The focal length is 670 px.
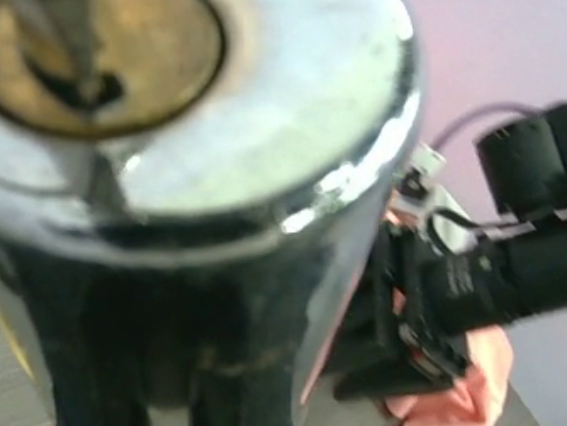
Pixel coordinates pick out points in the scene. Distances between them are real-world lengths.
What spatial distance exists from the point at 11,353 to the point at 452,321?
0.283m

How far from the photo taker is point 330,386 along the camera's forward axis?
1.697 ft

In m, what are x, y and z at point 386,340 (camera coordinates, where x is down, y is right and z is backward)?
(0.084, 0.067, -0.442)

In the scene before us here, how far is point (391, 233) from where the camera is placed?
485 mm

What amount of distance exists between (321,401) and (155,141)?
0.483 m

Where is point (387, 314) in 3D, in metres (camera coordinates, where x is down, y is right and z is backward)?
(0.069, 0.069, -0.454)

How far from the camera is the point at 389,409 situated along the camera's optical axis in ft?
1.767

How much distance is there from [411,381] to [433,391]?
1.8 centimetres

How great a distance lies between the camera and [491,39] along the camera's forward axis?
0.742 meters

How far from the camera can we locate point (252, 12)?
0.169ft

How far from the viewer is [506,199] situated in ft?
1.443

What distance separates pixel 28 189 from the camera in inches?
1.63

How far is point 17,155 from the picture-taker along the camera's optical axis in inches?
1.69

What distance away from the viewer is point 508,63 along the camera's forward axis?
2.410 feet

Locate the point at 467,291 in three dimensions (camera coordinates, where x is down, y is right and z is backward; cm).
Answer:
(5.1, 11.7, -44.5)
